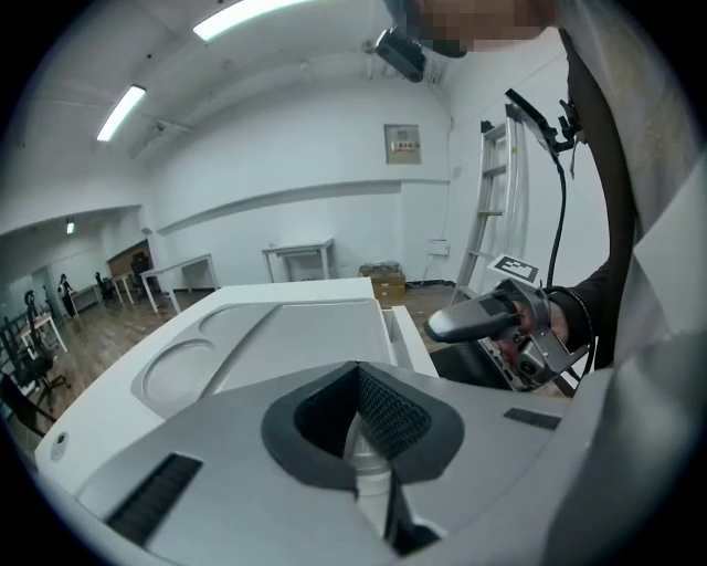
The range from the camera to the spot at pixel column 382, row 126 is 5.5 feet.
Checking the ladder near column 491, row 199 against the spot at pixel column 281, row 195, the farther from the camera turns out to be the spot at pixel column 281, row 195.
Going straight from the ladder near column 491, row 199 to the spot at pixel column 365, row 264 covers 5.6 feet.
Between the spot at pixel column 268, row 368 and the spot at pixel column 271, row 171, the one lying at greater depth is the spot at pixel column 271, row 171.
